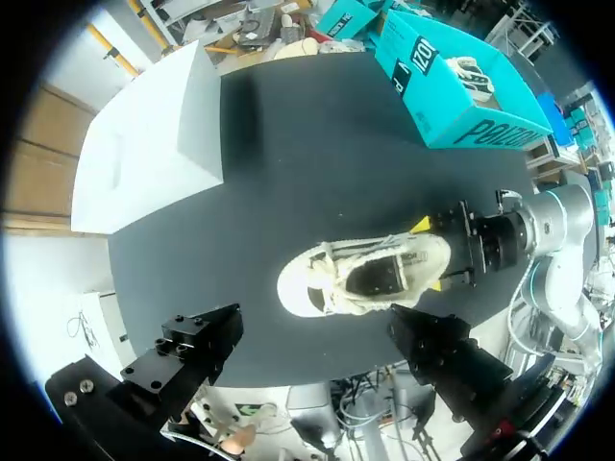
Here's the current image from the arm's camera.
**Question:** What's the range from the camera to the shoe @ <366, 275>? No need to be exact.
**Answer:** 26 cm.

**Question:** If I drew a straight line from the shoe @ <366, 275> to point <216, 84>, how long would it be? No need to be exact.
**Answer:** 50 cm.

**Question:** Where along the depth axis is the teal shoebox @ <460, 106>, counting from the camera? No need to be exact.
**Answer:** 18 cm.

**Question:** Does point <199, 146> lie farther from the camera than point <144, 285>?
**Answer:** Nope.

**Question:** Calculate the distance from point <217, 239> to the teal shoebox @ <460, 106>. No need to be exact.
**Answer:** 44 cm.

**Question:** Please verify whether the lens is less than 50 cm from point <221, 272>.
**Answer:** Yep.

